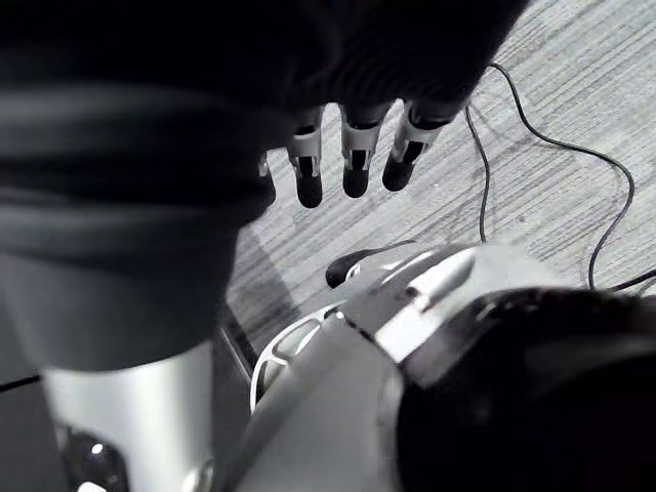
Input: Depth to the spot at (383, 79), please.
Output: 3 inches.
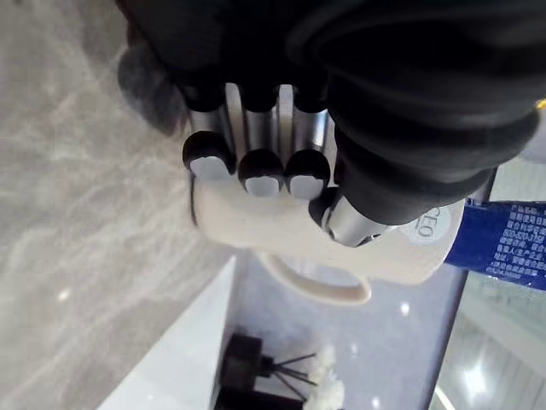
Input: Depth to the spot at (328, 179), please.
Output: 4 inches.
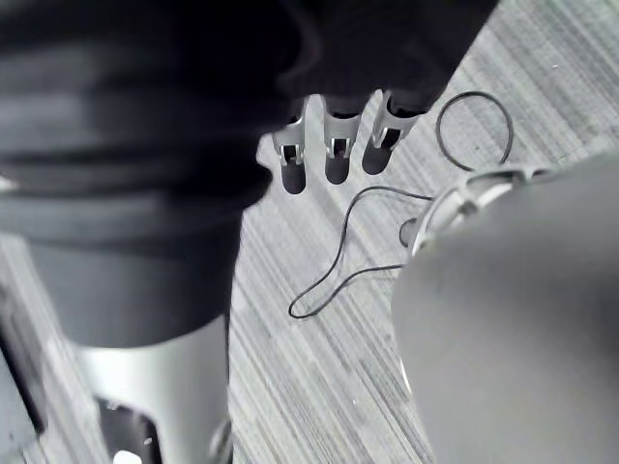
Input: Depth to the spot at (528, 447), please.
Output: 4 inches.
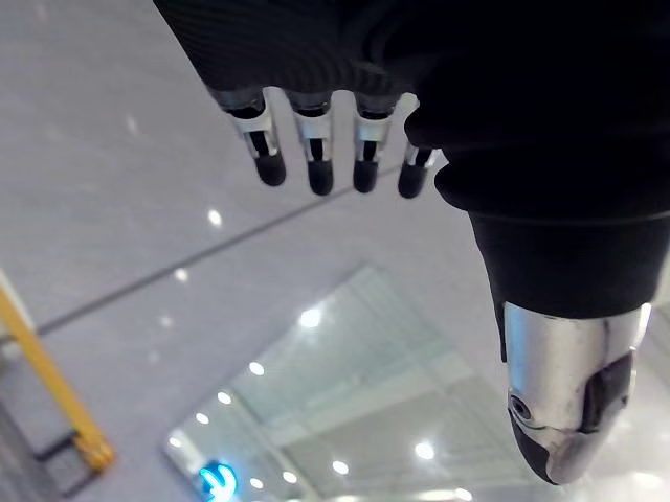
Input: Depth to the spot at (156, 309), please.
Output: 19 inches.
